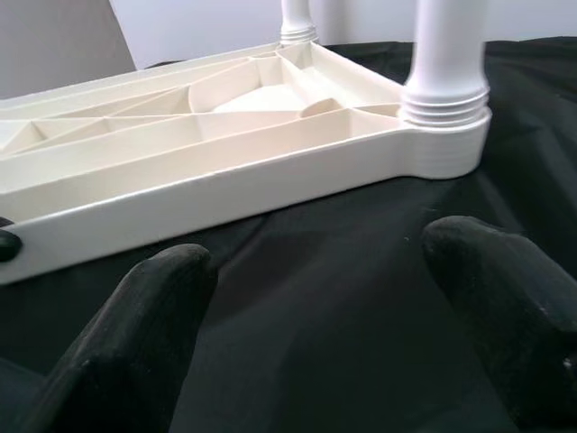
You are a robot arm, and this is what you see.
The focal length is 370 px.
farther from lens, the point at 453,304 or the point at 276,280 ... the point at 276,280
the point at 127,415 z-depth ... 6.1 cm
the point at 198,224 observed depth ... 21.1 cm
farther-by the point at 354,244 vs the point at 201,254 ... 9.8 cm
the point at 118,13 z-depth ... 70.7 cm
dist the point at 127,415 to the point at 118,13 ... 83.1 cm
